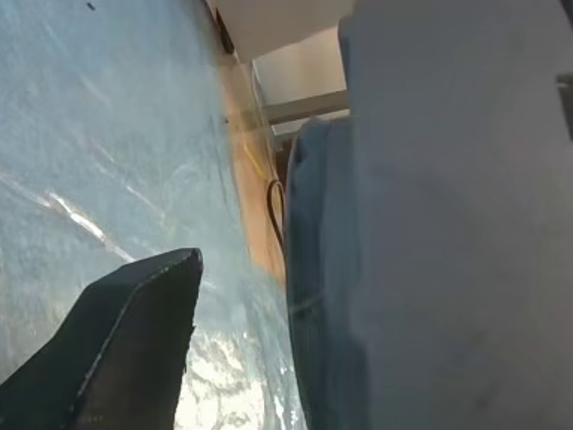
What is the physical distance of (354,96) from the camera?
6.5cm

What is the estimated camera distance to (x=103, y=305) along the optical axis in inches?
3.05

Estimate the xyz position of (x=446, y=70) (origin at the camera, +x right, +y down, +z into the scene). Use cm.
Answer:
(1.8, -1.6, 6.4)

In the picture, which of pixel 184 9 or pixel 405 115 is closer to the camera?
pixel 405 115

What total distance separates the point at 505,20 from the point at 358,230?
0.030 m

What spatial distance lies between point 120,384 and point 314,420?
0.024m

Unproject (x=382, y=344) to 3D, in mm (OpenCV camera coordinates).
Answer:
(10, 13, 59)

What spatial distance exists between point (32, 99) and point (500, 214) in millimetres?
192

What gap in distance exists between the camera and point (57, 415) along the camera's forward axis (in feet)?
0.207

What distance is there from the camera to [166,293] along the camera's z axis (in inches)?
3.52

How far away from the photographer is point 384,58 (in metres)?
0.067

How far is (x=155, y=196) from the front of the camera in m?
0.325

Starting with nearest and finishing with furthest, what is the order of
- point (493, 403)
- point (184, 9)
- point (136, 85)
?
point (493, 403), point (136, 85), point (184, 9)

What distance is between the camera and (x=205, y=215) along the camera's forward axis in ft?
1.418

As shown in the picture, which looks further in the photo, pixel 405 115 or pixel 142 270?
pixel 142 270

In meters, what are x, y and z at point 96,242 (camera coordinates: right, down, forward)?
(-0.073, 0.011, 0.234)

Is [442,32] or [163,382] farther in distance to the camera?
[163,382]

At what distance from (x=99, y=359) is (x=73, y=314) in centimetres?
1.2

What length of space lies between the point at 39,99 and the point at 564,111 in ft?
0.643

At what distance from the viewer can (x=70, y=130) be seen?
236 millimetres

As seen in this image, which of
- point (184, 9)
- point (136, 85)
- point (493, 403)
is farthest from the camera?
point (184, 9)

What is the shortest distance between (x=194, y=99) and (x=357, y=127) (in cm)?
44.6

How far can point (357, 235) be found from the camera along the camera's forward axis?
65 millimetres
